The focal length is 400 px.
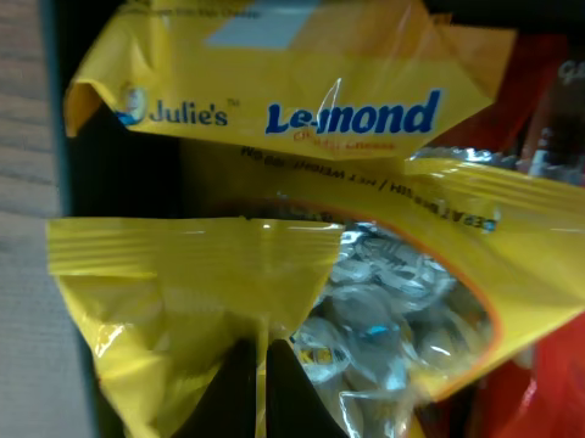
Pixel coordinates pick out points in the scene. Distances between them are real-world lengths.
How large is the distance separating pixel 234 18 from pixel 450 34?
0.036m

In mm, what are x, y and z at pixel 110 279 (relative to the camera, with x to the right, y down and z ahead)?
(-38, 12, 78)

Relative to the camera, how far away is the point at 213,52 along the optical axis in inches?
2.68

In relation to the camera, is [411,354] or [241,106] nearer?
[241,106]

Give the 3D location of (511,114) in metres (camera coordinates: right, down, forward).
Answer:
(0.063, -0.030, 0.120)

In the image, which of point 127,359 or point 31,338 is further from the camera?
point 31,338

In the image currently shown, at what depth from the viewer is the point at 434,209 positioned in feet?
0.294

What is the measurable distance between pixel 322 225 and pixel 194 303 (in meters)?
0.034

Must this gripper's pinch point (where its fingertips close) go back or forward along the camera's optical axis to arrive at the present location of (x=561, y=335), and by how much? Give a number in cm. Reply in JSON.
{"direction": "forward", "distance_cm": 2.3}

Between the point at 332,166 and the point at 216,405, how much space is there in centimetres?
5.8

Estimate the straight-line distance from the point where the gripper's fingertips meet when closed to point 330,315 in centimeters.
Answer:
2.6

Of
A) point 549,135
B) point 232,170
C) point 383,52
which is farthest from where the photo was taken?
point 549,135

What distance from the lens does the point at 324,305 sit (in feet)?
0.357

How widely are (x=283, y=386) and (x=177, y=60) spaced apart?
6.0 cm

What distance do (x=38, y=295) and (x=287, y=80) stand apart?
161 mm

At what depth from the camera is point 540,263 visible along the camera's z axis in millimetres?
85

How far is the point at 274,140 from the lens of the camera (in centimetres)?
7.4

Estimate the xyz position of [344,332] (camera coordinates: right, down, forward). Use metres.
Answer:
(0.014, 0.031, 0.110)

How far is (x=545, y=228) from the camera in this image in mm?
84

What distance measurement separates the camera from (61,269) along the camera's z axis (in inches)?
2.96

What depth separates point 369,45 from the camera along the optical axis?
0.067 meters

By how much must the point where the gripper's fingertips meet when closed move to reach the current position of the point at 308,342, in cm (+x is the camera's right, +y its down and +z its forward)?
(1.4, -0.1, 1.2)

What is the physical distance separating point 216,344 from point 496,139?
3.82 inches

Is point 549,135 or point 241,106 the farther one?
point 549,135

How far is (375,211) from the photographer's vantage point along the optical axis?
0.301ft

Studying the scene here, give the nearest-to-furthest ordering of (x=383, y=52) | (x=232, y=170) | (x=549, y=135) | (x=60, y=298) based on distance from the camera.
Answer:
(x=383, y=52) < (x=232, y=170) < (x=549, y=135) < (x=60, y=298)

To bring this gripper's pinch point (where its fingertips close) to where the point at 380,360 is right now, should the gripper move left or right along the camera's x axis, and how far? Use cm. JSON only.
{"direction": "right", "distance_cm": 3.4}
